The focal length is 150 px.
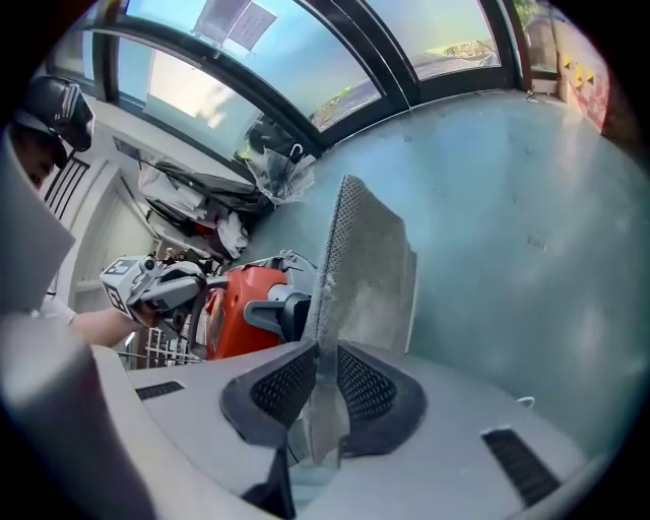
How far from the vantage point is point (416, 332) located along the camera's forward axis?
39.3 cm

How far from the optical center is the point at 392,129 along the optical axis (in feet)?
2.349

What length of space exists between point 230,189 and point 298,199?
2.388ft

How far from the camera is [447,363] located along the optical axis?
30.7 cm

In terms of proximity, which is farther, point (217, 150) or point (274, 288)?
point (217, 150)

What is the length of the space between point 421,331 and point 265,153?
60.15 inches

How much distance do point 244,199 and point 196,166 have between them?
1.983 ft

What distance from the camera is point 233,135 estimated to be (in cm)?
110.7

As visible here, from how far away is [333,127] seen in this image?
3.113ft

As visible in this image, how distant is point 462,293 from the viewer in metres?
0.342

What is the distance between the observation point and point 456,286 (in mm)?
358

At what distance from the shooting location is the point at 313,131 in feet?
3.352

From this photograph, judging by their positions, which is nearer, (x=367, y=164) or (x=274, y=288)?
(x=274, y=288)

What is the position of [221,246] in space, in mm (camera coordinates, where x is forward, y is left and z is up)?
(1602, 1234, 192)

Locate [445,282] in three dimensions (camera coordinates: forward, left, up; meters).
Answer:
(0.382, -0.350, -0.060)

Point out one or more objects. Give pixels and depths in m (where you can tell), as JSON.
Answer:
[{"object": "felt sheet", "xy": [371, 274]}, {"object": "dark inlet", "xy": [279, 310], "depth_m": 0.172}]

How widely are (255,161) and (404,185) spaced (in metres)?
1.225

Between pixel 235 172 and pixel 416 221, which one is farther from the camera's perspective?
pixel 235 172
